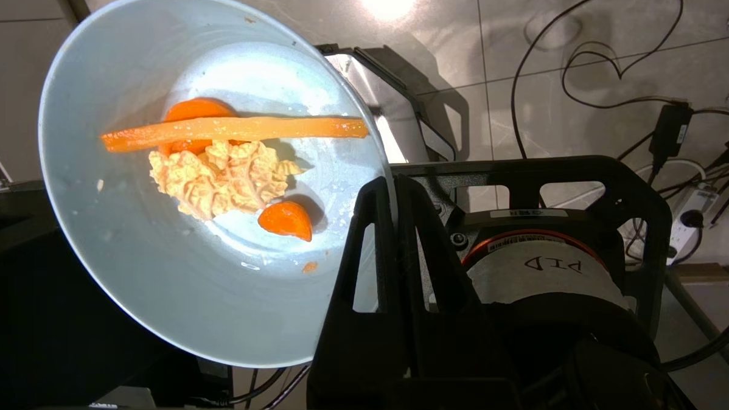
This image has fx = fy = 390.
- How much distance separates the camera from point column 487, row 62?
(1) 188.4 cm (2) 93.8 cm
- 2
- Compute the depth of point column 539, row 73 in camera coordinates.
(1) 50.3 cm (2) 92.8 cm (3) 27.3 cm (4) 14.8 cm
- 2
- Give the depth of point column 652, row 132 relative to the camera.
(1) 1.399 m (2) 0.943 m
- 2
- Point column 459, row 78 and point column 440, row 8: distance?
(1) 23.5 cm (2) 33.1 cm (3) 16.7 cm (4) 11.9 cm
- 3
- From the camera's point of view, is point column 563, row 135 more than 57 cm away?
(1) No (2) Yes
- 2
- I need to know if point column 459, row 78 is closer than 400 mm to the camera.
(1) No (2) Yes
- 1
